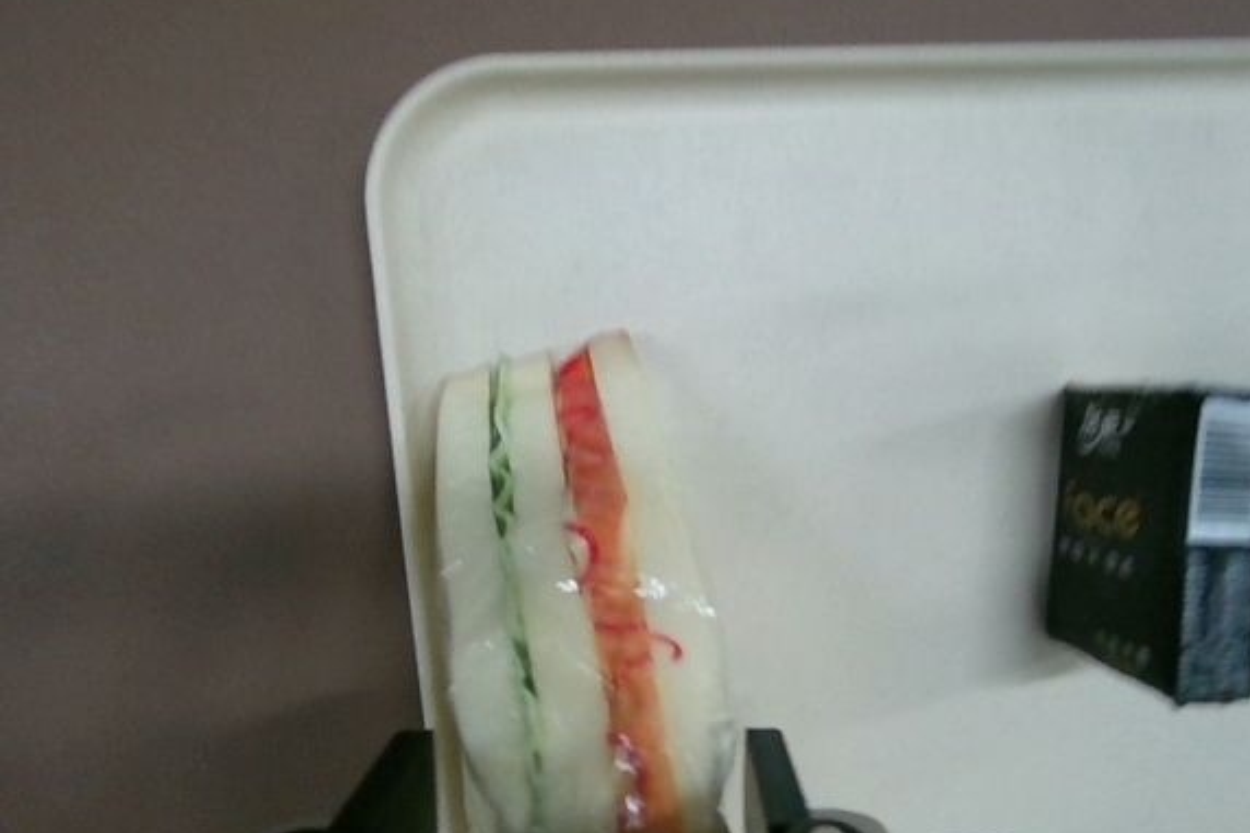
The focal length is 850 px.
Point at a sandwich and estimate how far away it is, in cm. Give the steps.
Location: (586, 646)
Endpoints: (447, 664), (719, 634)
Size in the image = √((719 − 447)² + (664 − 634)²) = 274 px
Real size ≈ 4.9 cm
Depth = focal length × real size / size in the image = 850 × 4.9 / 274 = 15.2 cm
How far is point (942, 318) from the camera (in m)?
0.238
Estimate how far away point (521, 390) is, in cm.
17.5
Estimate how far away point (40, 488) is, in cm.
20.2
